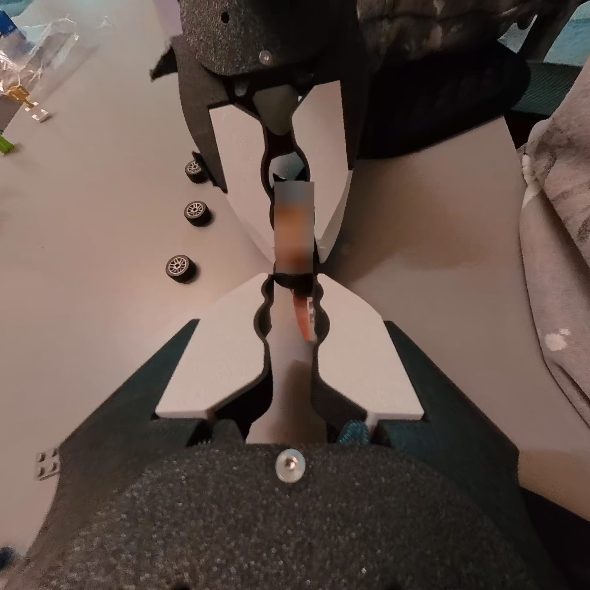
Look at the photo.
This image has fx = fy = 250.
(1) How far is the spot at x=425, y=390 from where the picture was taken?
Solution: 0.069 m
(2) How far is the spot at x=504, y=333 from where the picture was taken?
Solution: 0.158 m
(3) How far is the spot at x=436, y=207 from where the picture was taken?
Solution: 0.199 m
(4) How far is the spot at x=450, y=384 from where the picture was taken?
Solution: 0.071 m
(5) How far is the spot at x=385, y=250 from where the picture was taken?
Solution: 0.190 m
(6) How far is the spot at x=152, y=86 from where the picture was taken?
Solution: 0.314 m
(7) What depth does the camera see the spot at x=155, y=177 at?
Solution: 0.250 m
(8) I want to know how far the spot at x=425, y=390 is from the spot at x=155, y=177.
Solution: 0.292 m
